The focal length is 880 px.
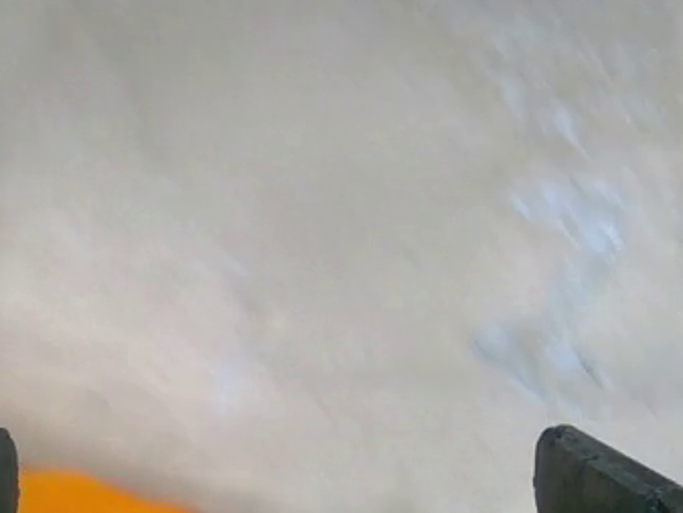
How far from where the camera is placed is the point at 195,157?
235 millimetres

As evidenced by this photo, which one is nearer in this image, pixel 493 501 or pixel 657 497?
pixel 657 497

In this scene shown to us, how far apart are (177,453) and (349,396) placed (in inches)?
1.96

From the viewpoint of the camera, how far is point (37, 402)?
23.6cm

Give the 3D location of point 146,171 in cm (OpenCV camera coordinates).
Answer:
(-5.2, -2.2, 23.6)

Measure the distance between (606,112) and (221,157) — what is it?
0.326 ft

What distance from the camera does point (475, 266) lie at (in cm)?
23.4

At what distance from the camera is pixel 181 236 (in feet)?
0.772

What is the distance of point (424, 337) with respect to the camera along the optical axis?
0.234m

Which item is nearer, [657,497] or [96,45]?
[657,497]

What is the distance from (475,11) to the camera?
0.768 ft

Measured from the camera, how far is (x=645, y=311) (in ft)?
0.764

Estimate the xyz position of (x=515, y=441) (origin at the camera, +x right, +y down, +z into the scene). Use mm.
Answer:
(46, 49, 234)

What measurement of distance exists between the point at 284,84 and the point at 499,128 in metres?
0.057

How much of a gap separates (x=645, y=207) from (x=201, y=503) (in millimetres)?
141

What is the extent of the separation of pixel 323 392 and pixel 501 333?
0.162 ft

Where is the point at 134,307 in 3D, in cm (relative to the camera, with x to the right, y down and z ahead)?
(-5.6, 1.4, 23.6)

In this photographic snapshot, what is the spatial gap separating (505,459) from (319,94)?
0.108 metres

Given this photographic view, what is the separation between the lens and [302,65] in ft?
0.770

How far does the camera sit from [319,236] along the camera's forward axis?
235 millimetres

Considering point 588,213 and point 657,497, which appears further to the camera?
point 588,213
